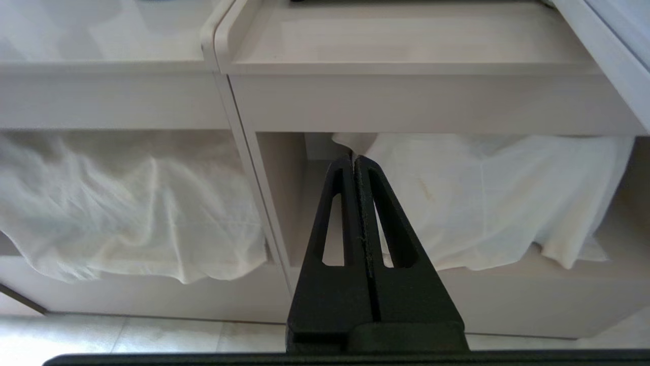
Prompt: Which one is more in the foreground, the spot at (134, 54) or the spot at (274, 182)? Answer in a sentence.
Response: Out of the spot at (134, 54) and the spot at (274, 182), closest to the camera is the spot at (134, 54).

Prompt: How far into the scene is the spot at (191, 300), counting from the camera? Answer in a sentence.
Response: In this image, the depth of the spot at (191, 300) is roughly 93.0 cm.

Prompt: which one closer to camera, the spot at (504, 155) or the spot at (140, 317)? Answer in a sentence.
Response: In this photo, of the spot at (504, 155) and the spot at (140, 317), the one closer to the camera is the spot at (504, 155).

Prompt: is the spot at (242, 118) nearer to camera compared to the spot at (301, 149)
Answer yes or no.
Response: yes

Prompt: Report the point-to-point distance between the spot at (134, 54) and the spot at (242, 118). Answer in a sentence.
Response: The real-world distance between the spot at (134, 54) and the spot at (242, 118) is approximately 14.3 cm.

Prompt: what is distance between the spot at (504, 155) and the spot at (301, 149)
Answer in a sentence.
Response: The Euclidean distance from the spot at (504, 155) to the spot at (301, 149) measures 46.7 cm.

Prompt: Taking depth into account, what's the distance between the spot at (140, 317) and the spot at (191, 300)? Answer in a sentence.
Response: The straight-line distance between the spot at (140, 317) and the spot at (191, 300) is 29.1 cm.

